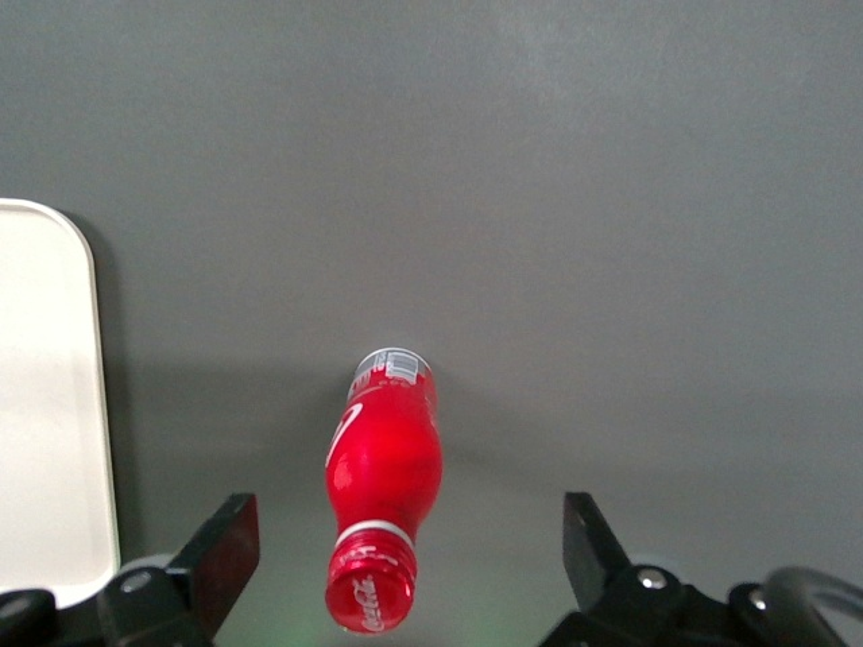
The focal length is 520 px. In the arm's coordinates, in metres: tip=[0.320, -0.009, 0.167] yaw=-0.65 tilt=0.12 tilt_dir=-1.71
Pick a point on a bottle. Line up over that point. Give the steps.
Bottle: at (383, 496)
Going straight down, the gripper lands at: (405, 421)
Error right in the picture: about -0.009 m
Error up in the picture: about -0.015 m
Picture right, in the arm's axes = (cos(yaw), sin(yaw)) = (cos(-0.65), sin(-0.65)) = (0.796, -0.605)
Picture up, in the arm's axes = (-sin(yaw), cos(yaw)) = (0.605, 0.796)
Move = error right * picture right + error up * picture up = -0.009 * (0.796, -0.605) + (-0.015) * (0.605, 0.796) = (-0.016, -0.006) m
Target = tip + move = (0.320, -0.009) + (-0.016, -0.006) = (0.304, -0.015) m
Distance to move = sqrt((-0.016)^2 + (-0.006)^2) = 0.017 m
Lined up to begin with (within 0.02 m)? 0.017 < 0.02, so yes
